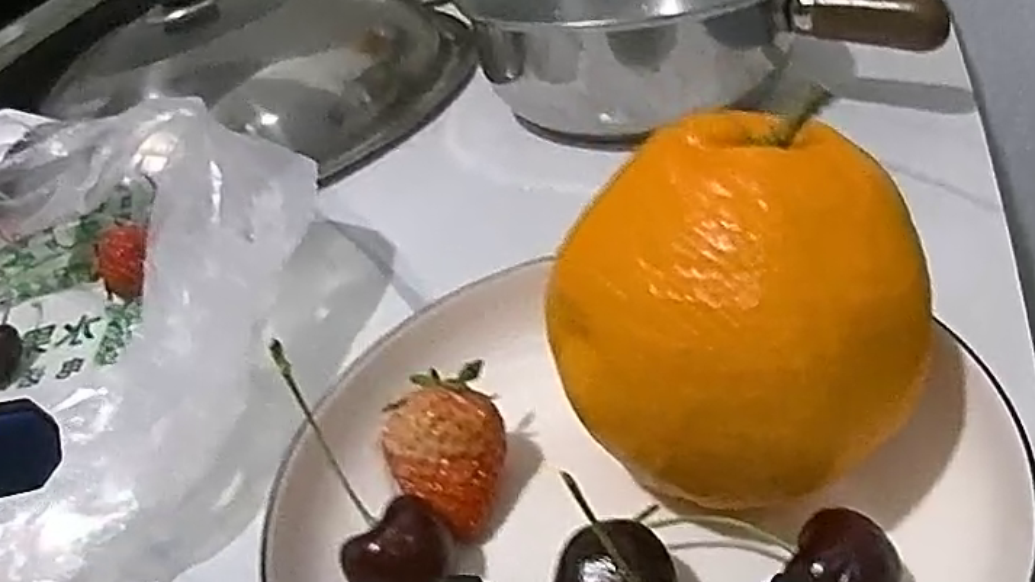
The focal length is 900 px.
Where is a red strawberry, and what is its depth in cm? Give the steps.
Pixel: (439, 439)
Opposite edges: (417, 374), (481, 533)
Size in pixels = √((481 − 417)² + (533 − 374)²) = 171 px
True size ≈ 4.5 cm
Depth = focal length × true size / size in pixels = 900 × 4.5 / 171 = 23.7 cm
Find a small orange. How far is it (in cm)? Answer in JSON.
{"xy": [738, 301], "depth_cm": 17.5}
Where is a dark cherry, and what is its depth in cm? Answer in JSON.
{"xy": [851, 563], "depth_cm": 18.5}
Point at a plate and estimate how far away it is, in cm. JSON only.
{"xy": [955, 485], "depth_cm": 21.4}
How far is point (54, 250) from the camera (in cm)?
36.2
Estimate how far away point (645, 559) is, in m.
0.191
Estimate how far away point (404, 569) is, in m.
0.202
